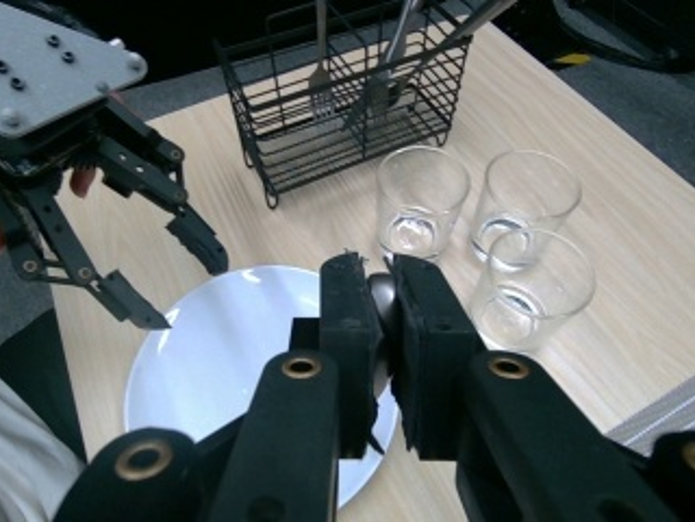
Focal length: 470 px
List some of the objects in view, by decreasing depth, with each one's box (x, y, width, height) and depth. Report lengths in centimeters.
1. metal utensil: [308, 0, 26, 120]; 46.3 cm
2. metal utensil: [345, 0, 79, 126]; 45.0 cm
3. clear drinking glass: [378, 146, 93, 113]; 42.8 cm
4. clear drinking glass: [471, 150, 111, 111]; 41.1 cm
5. clear drinking glass: [469, 228, 126, 124]; 38.9 cm
6. white plate: [124, 265, 273, 242]; 37.1 cm

